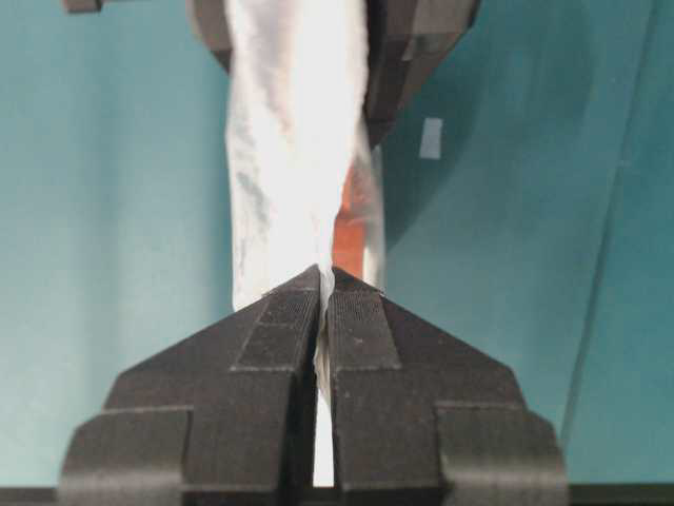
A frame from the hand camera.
I need the actual distance from the surface at [163, 208] to the surface at [266, 487], not the on-screen one. (in inches)
Answer:
10.3 in.
Camera distance of the surface at [162, 42]? (in inches)
Answer:
11.7 in.
What's the depth of the surface at [407, 171] in this frame? (in inches)
Answer:
12.4 in.
Next: depth of the surface at [163, 208] minus depth of the surface at [297, 361]. (in inches)
Answer:
8.7 in.
Now find how far the surface at [407, 171] is from the surface at [629, 463]. (in inches)
Answer:
8.1 in.
What's the camera depth reading for the surface at [629, 463]? (in inches)
Answer:
14.6 in.
what is distance between the surface at [144, 200] and the surface at [297, 361]
(in inches)
Answer:
9.4 in.
Along the viewing direction, how far away is the surface at [266, 487]? (in inches)
Answer:
3.1 in.
